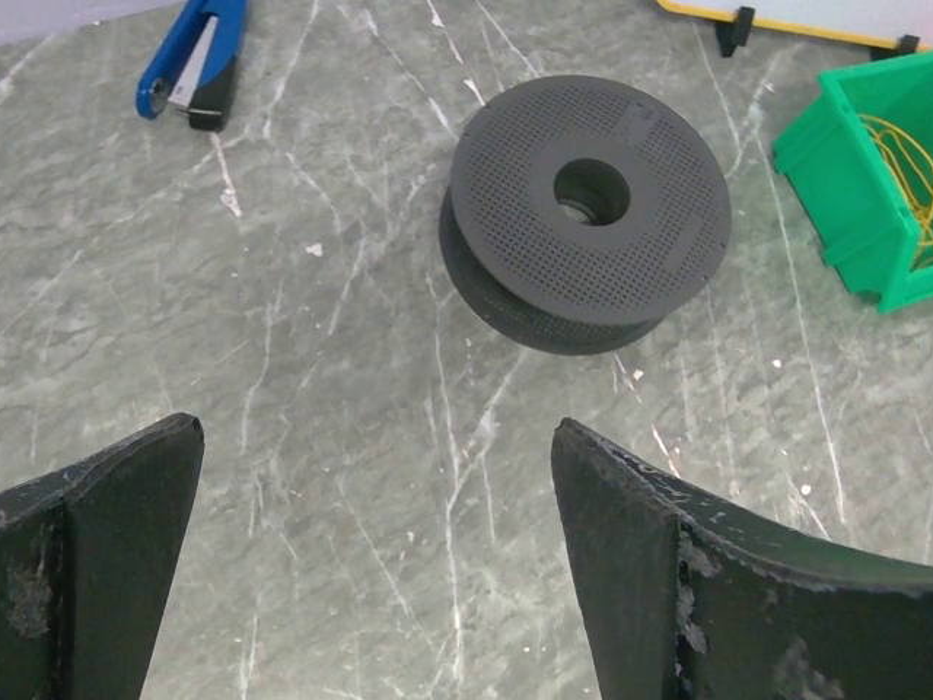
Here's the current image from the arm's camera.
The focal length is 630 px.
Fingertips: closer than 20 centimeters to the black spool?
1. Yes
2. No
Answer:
2
